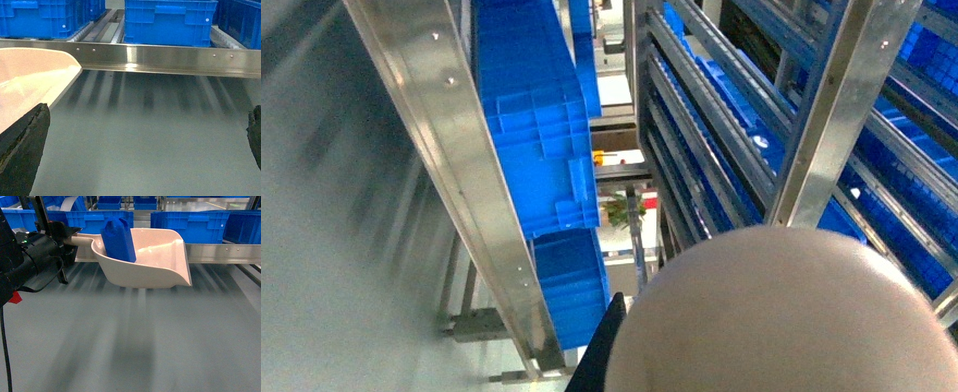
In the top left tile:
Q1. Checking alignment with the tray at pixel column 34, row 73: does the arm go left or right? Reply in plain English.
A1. Easy: left.

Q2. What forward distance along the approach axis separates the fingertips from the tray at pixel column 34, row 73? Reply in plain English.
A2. 26.1 cm ahead.

